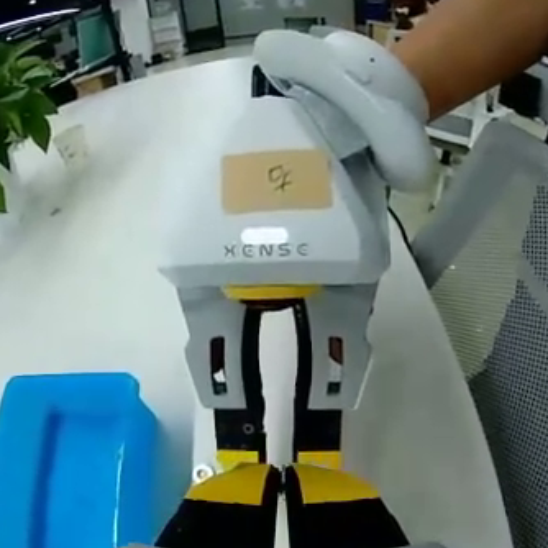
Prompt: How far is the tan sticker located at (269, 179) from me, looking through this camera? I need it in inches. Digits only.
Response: 3

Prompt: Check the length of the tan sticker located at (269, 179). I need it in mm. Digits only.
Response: 29

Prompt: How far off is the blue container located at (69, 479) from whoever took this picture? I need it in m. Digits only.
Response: 0.20

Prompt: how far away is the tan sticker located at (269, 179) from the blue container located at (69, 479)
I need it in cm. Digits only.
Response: 25

